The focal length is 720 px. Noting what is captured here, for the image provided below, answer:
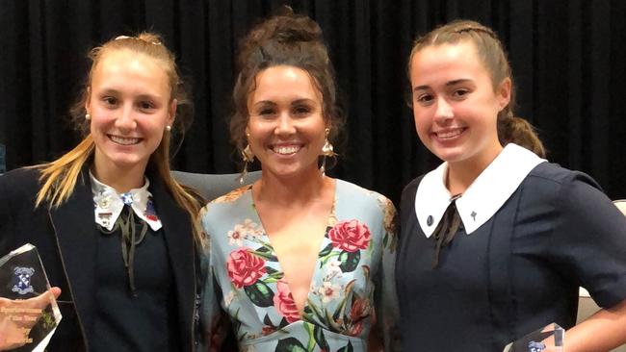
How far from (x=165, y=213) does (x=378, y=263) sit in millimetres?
532

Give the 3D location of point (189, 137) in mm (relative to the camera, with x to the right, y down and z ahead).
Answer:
(-530, -167, 3084)

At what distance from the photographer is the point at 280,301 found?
5.33 feet

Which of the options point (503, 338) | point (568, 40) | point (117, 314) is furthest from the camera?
point (568, 40)

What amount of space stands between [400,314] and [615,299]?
487mm

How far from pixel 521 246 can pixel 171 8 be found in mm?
2145

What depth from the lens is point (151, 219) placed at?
5.65 feet

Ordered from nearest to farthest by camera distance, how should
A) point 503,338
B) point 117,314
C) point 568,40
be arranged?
point 503,338 → point 117,314 → point 568,40

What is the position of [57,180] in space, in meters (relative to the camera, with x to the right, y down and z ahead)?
(-0.59, 0.01, 1.66)

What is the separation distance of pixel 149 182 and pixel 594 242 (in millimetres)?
1054

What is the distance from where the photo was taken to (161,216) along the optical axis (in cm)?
174

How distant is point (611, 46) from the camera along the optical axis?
3.08 metres

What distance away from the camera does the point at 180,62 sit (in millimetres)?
3059

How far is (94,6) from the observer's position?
3080 millimetres

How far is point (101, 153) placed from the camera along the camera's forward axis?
171 cm

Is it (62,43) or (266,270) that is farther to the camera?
(62,43)

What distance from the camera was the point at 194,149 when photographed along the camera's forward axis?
3088 mm

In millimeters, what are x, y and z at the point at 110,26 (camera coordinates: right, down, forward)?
(-862, -637, 3064)

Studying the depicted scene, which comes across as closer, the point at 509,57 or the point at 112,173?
the point at 112,173

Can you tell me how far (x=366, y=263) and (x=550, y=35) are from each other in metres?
1.82

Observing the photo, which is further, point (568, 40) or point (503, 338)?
point (568, 40)

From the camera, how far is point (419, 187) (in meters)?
1.64

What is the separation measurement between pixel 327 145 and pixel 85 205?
0.60 m
